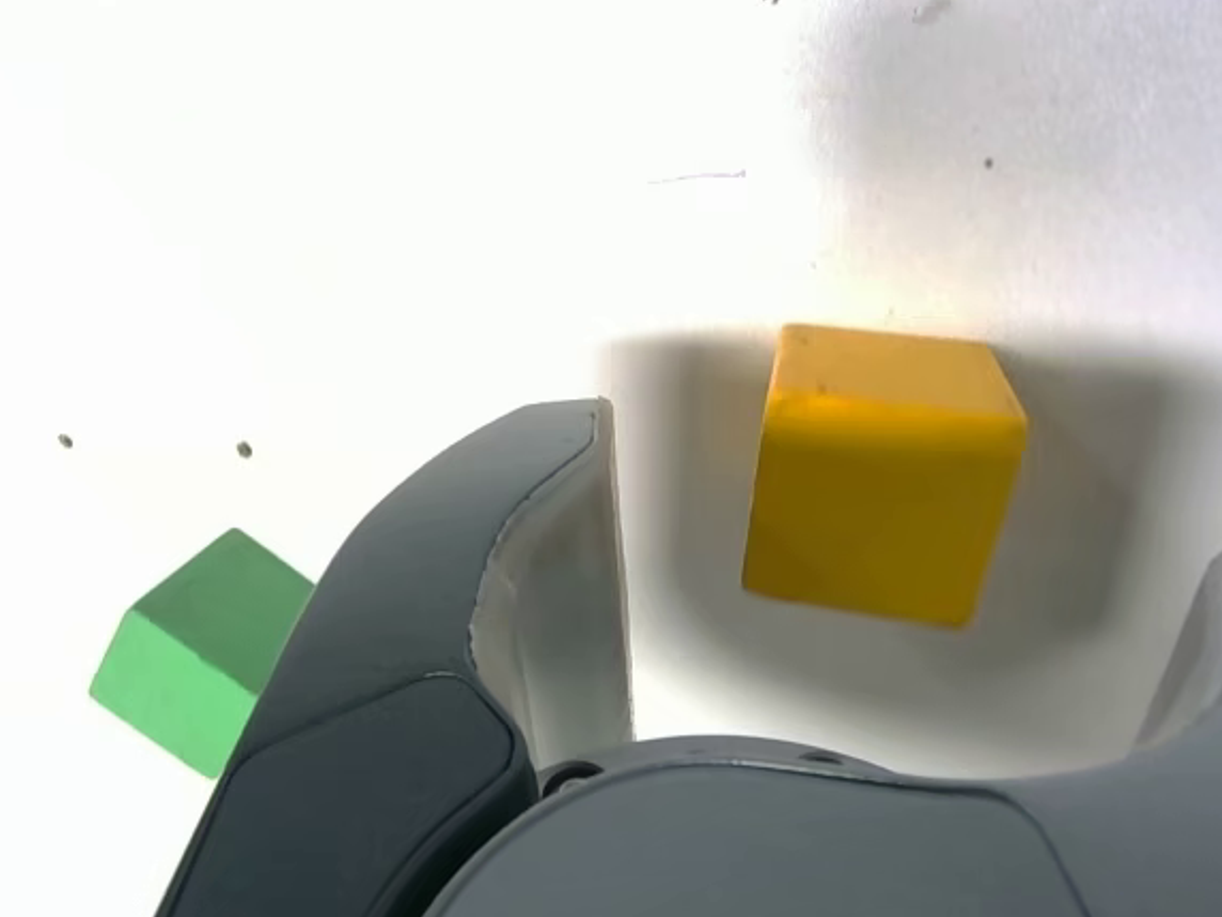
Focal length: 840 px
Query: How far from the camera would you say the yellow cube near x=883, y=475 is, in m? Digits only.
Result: 0.136
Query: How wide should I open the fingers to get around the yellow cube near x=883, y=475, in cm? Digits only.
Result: 4.0
